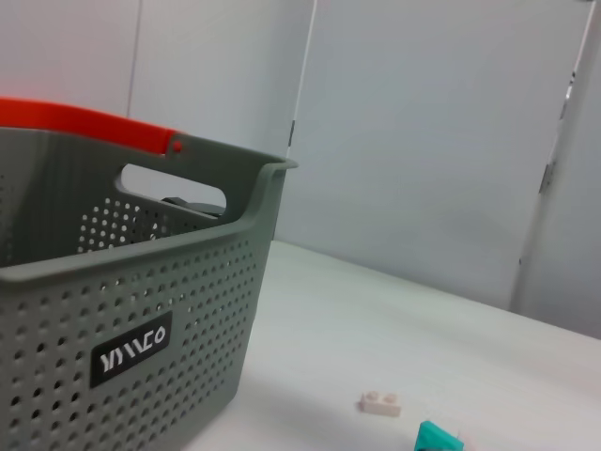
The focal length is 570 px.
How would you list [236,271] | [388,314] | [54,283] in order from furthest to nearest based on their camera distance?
[388,314], [236,271], [54,283]

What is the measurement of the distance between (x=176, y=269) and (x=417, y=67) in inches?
26.64

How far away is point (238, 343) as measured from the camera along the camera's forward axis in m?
0.411

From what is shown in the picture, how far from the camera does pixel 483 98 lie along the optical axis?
848mm

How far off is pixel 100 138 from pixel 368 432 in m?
0.336

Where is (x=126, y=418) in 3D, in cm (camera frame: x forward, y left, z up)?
(29.8, 8.7, -9.8)

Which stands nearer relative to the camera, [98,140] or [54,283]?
[54,283]

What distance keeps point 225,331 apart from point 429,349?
0.333 meters

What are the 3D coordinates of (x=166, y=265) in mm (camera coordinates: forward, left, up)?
(294, 66, -19)

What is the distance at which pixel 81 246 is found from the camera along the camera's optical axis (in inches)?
20.41

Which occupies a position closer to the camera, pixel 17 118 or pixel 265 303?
pixel 17 118

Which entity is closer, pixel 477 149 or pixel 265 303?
pixel 265 303

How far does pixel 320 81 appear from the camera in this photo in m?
0.931

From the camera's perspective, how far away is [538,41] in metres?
0.811

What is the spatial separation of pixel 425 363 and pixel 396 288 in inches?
9.91

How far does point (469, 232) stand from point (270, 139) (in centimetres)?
34.2

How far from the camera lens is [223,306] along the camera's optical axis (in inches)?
14.60

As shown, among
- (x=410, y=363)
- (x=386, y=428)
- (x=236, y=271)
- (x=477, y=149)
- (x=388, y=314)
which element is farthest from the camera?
(x=477, y=149)

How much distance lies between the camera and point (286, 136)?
0.959 m

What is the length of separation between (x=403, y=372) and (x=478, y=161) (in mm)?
417

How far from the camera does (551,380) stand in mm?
626

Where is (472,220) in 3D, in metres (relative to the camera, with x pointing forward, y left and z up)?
(0.881, -0.272, 0.014)

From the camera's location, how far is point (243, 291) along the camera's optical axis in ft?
1.296
